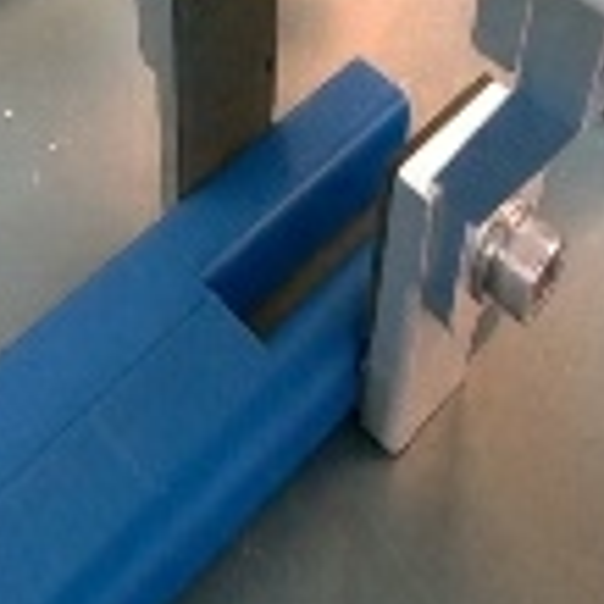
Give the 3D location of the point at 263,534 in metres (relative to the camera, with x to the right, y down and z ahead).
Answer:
(-0.006, 0.027, 0.130)

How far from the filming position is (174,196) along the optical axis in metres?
0.158

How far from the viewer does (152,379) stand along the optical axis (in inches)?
5.19

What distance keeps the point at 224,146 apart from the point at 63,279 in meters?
0.034

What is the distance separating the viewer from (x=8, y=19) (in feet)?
0.654

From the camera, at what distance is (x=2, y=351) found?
0.445 feet

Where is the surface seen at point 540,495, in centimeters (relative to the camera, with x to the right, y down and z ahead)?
(3.7, 2.3, 13.6)

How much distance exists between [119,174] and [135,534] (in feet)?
0.229

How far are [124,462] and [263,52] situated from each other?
2.46 inches

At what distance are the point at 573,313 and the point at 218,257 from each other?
63 millimetres

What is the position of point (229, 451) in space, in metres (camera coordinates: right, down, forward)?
(-0.011, 0.017, 0.128)

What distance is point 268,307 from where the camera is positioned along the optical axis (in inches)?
6.09

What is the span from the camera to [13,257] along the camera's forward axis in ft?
0.525

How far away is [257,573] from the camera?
127mm

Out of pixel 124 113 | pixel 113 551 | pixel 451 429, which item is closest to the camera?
pixel 113 551

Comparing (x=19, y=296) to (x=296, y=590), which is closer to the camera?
(x=296, y=590)

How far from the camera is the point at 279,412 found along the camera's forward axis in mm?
133

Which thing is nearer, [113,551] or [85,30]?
[113,551]

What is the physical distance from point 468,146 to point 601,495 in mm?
49

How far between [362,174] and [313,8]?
0.162 ft

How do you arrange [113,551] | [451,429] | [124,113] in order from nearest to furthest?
1. [113,551]
2. [451,429]
3. [124,113]

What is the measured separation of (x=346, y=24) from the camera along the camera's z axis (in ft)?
0.657
